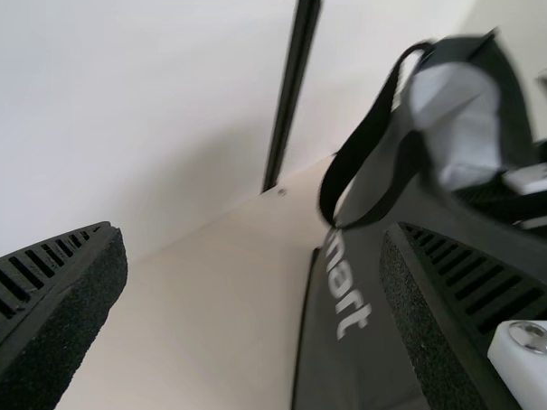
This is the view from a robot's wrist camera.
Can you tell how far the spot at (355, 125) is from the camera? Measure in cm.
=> 71.1 cm or so.
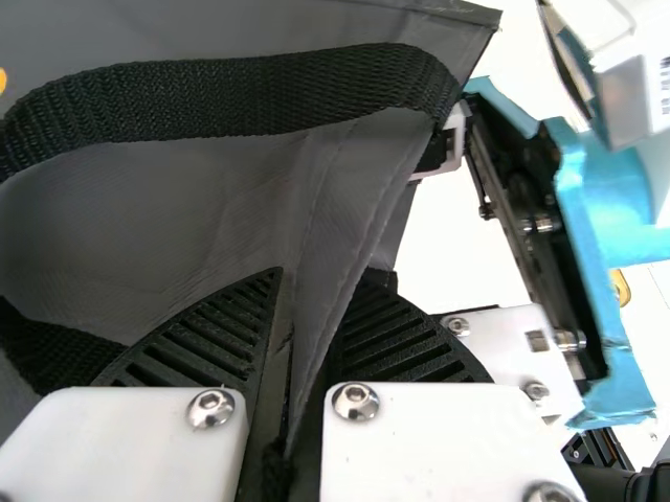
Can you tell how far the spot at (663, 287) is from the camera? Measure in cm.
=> 69.8 cm or so.
